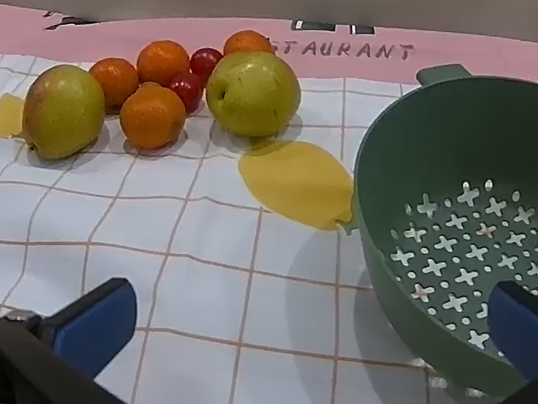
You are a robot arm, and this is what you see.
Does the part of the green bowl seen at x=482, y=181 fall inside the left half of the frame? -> no
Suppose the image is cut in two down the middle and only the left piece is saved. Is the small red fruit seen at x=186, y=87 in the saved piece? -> yes
